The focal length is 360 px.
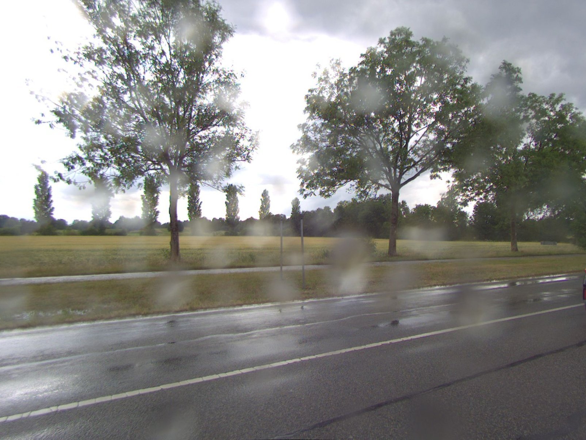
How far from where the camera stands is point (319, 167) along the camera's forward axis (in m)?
18.3

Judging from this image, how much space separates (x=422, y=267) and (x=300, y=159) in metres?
7.95

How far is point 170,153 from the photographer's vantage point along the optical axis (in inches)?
661

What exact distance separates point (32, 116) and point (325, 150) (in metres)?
12.2

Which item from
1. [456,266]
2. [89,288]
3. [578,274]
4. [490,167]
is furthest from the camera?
[490,167]

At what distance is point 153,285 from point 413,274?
29.5 feet

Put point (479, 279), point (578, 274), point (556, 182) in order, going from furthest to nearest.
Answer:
point (556, 182) > point (479, 279) > point (578, 274)

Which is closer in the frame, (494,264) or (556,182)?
(494,264)

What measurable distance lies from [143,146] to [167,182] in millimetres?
4531

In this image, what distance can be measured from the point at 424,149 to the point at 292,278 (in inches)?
665

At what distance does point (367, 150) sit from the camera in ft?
76.8

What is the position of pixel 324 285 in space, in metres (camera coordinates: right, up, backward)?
(0.91, -1.82, -10.47)

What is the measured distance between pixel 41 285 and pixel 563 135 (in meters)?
32.1

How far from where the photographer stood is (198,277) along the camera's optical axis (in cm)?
1147

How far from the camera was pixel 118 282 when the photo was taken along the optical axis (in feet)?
33.9

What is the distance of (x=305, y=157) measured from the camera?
1803 cm

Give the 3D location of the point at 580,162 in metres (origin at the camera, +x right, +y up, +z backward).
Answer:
(26.33, 5.08, -32.91)

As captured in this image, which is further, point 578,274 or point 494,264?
point 494,264

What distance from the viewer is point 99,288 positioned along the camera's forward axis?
9.26 meters

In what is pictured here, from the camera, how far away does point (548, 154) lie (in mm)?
24977

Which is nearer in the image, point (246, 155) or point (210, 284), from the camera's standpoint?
point (210, 284)

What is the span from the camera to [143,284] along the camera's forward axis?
9.96 m

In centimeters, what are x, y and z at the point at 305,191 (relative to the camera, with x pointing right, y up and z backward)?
(70, 149, -2015)
